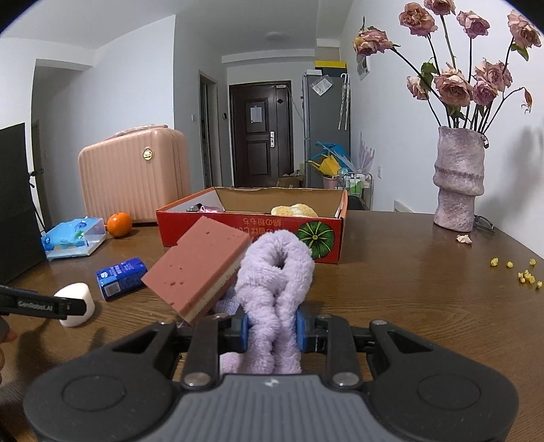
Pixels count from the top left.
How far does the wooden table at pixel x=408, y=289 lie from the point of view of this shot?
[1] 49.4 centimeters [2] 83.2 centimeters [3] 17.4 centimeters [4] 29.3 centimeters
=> 4
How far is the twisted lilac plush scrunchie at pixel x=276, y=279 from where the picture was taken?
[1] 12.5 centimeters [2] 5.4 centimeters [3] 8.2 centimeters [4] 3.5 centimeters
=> 1
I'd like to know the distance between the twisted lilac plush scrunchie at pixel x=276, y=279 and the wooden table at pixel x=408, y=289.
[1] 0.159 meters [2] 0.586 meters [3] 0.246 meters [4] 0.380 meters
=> 3
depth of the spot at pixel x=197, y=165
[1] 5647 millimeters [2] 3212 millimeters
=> 2
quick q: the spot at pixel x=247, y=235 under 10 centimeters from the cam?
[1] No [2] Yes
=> 1
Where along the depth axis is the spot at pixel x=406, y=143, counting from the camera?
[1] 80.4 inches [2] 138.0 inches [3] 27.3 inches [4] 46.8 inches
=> 4
